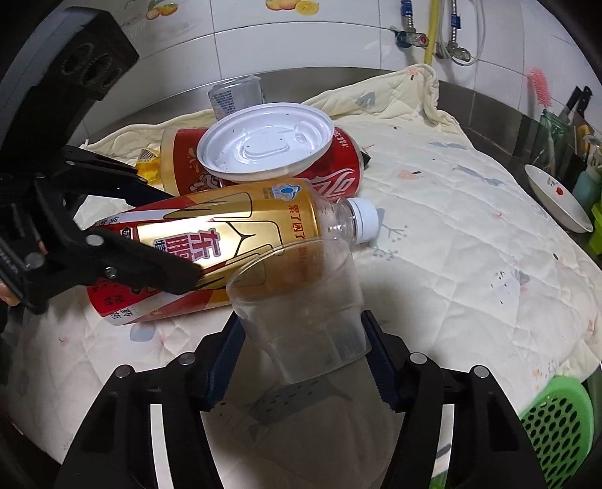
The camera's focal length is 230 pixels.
**Depth-wise, the spot at pixel 167,89 or the spot at pixel 144,275: which comes first?**
The spot at pixel 144,275.

**Is the camera closer to the spot at pixel 121,246 than to the spot at pixel 302,352? Answer yes or no.**
Yes.

**Give the depth of the spot at pixel 363,335 relative to the camera. Answer in cm.**
10 cm.

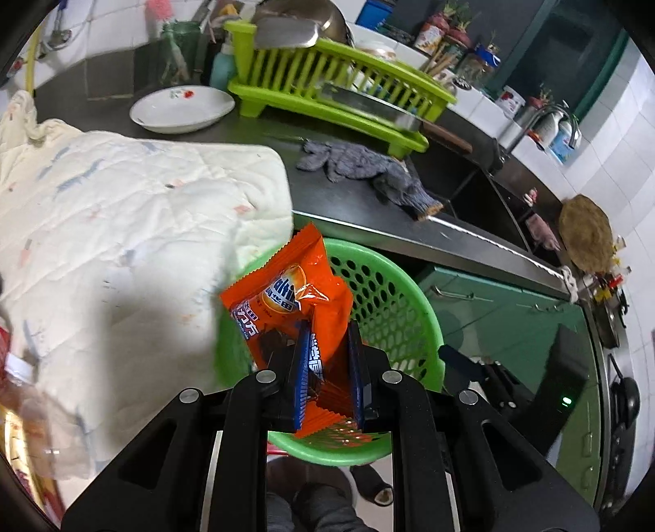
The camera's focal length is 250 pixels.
**Depth-wise, the spot at pixel 326,84 or the spot at pixel 485,143: which comes first?**
The spot at pixel 326,84.

**Is the camera closer to the spot at pixel 463,449 than to the spot at pixel 320,87? Answer yes or no.**
Yes.

**Give the depth of the spot at pixel 522,261 relative to the camera. Answer in cm.**
47 cm.

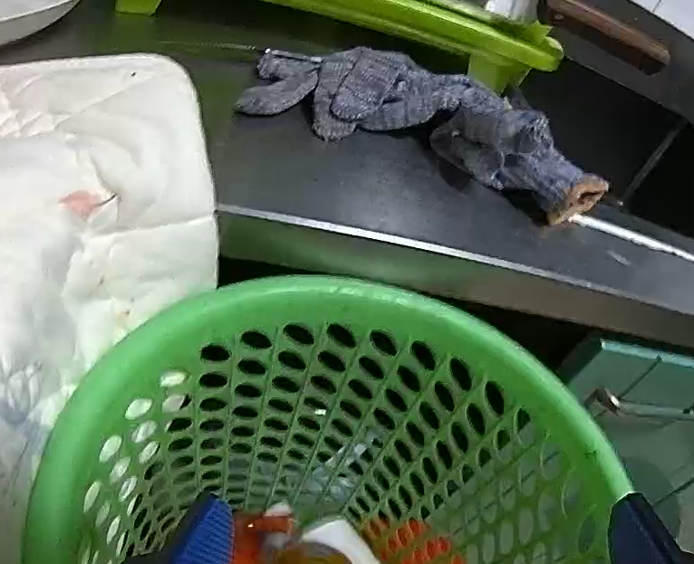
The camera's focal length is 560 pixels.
**Depth-wise, the spot at pixel 599,171 or the spot at pixel 558,3: which comes first?**
The spot at pixel 558,3.

**Is the camera closer to the spot at pixel 85,316 than to the spot at pixel 416,409? Answer yes or no.**
Yes.

**Give the depth of the spot at pixel 269,240 relative to the camera. Answer in cm.**
27 cm.

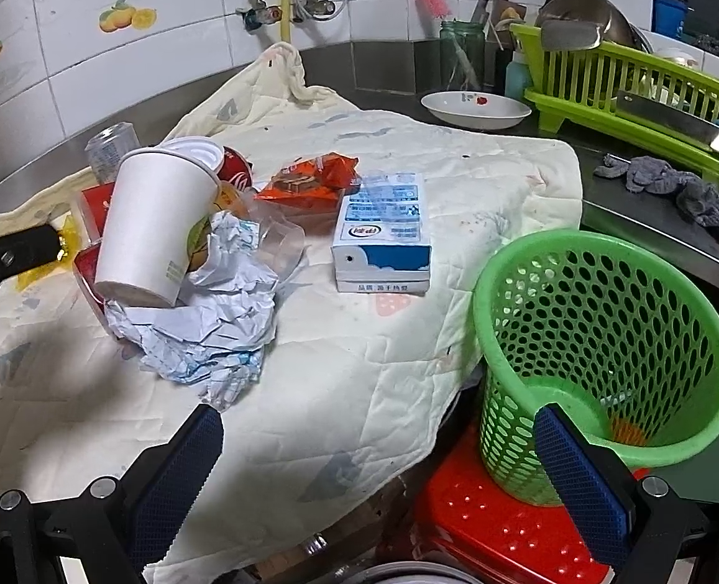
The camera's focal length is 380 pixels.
**Depth-wise, the spot at pixel 125,360 or the spot at pixel 596,35: which comes first?**
The spot at pixel 125,360.

**Is the camera closer to the spot at pixel 114,30 than to the spot at pixel 370,427? Answer yes or no.**
No.

**Give the depth of the spot at pixel 370,469 relative to the camera. Answer in cm.**
25 cm.

